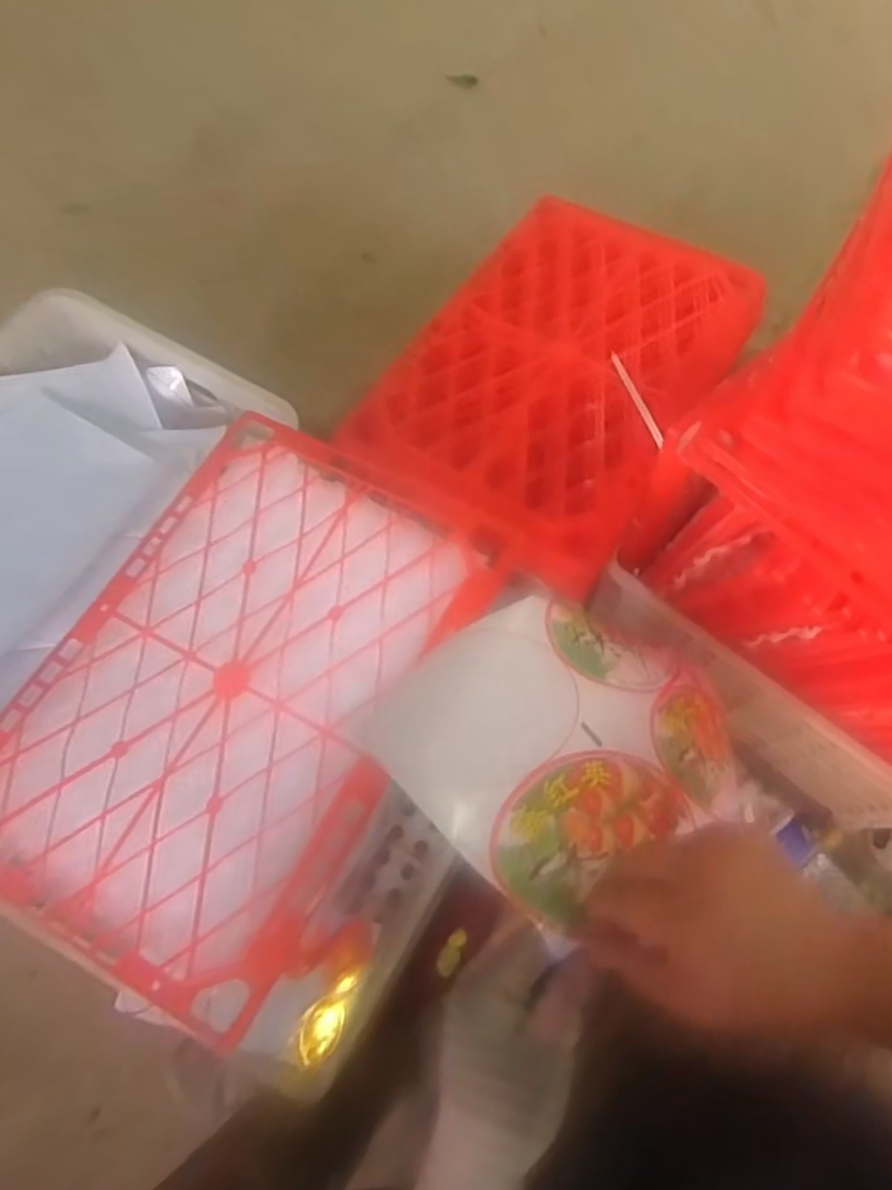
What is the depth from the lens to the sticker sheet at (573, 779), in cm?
50.8
